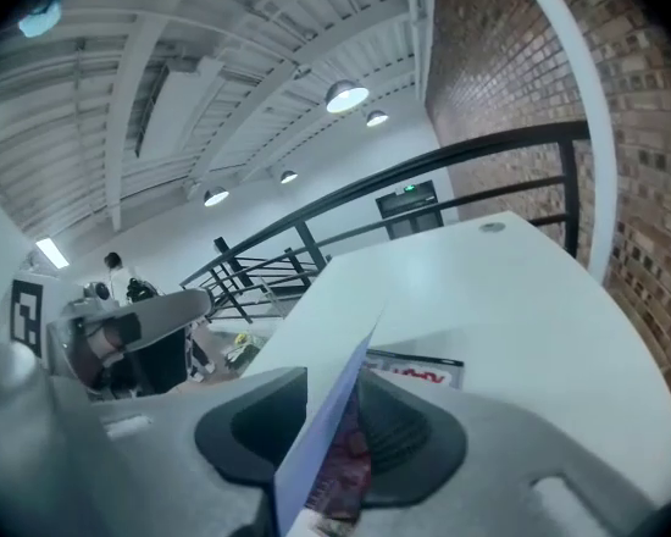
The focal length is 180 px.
Okay, point (276, 247) versus point (330, 105): which one's closer to the camera? Tell me briefly.
=> Pretty sure it's point (330, 105).
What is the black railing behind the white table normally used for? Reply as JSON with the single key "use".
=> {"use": "keeping people from falling over an edge"}
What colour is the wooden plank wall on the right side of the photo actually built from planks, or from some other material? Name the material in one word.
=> Brick
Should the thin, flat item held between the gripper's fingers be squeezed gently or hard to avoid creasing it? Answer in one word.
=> Gently
hey which is further back, the spot at (420, 372) or point (350, 208)
Tell me briefly.
=> Point (350, 208).
From this vantage point, how far off is point (445, 271), in feet? Tell me briefly.
=> Looks like 1.1 feet.
